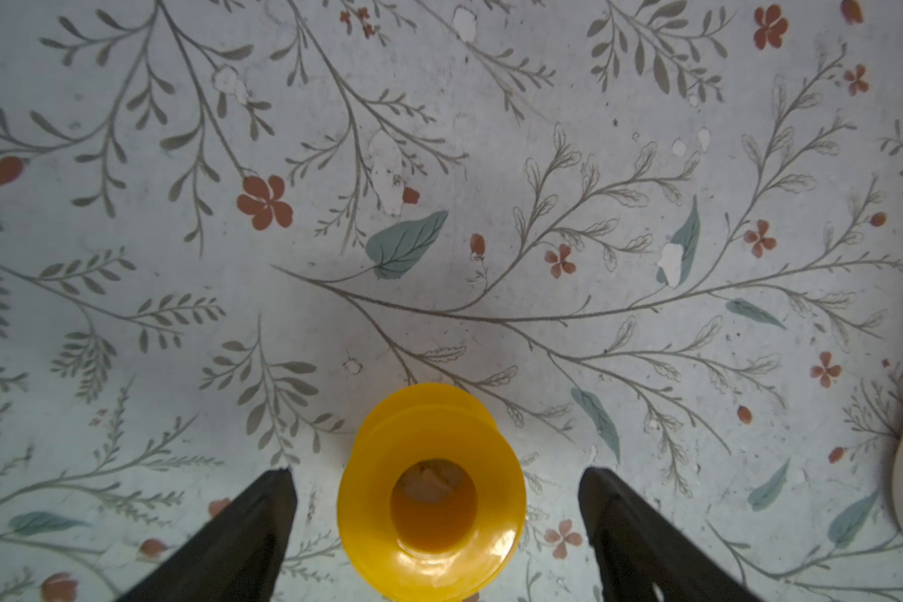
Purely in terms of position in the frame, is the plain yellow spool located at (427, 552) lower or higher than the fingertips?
lower
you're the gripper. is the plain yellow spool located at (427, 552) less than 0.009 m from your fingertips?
no
